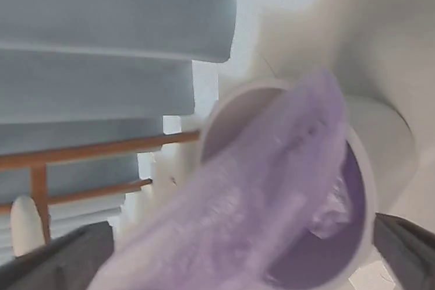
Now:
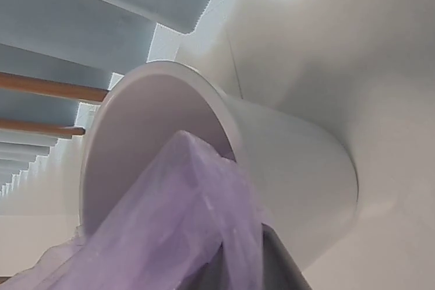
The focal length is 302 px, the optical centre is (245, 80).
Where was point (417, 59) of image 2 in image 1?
[420, 18]
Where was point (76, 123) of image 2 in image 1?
[141, 175]
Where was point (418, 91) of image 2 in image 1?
[429, 43]
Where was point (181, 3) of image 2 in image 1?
[215, 39]
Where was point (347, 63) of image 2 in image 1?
[367, 41]
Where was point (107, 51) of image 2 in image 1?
[161, 99]
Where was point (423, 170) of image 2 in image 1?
out of view
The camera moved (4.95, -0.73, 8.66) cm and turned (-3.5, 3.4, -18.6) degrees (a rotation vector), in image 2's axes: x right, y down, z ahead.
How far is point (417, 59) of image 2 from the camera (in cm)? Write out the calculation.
Same point in image 1: (420, 18)
Lens distortion: too large to triangulate
Depth ≈ 33.7 cm
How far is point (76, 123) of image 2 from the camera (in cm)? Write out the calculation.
Same point in image 1: (141, 175)
Lens distortion: too large to triangulate
Depth ≈ 86.3 cm
